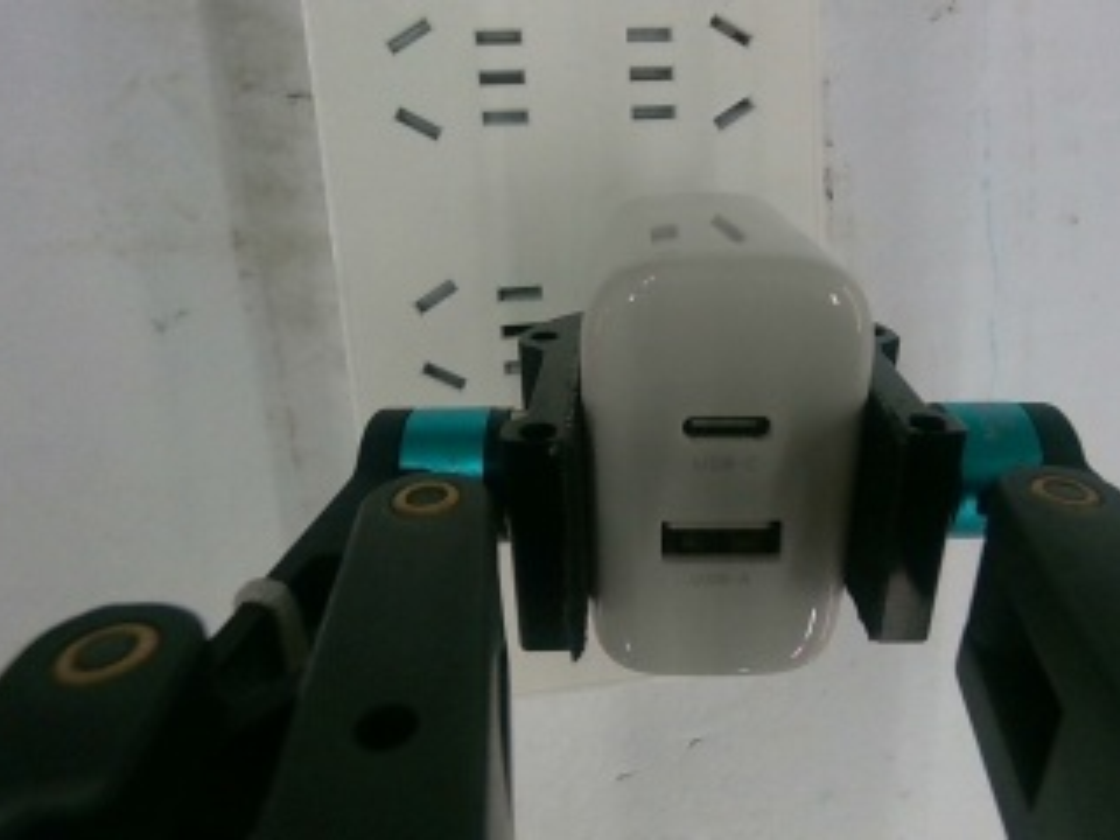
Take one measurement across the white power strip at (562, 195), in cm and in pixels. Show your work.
Physical size ≈ 8.5 cm
Endpoints: (330, 208), (819, 182)
Apparent size = √((819 - 330)² + (208 - 182)²) = 490 px
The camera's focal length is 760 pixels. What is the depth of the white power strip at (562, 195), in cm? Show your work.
Depth = focal length × physical size / apparent size = 760 × 8.5 / 490 = 13.2 cm
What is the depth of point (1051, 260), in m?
0.179
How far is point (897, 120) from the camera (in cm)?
16.8
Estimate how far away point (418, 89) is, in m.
0.124
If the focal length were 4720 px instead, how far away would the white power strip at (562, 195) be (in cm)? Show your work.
Depth = focal length × physical size / apparent size = 4720 × 8.5 / 490 = 81.9 cm
